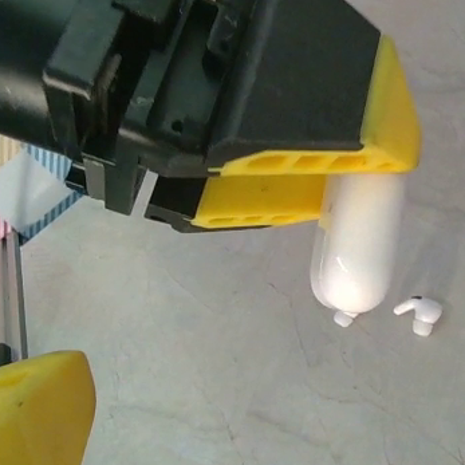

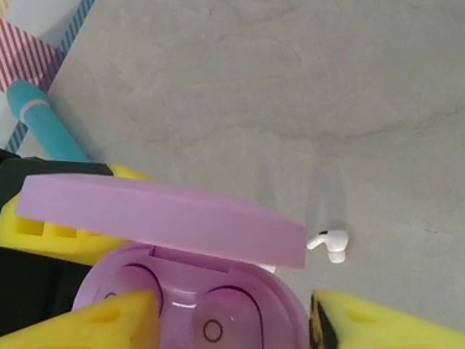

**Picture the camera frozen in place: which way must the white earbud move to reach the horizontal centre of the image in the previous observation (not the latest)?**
left

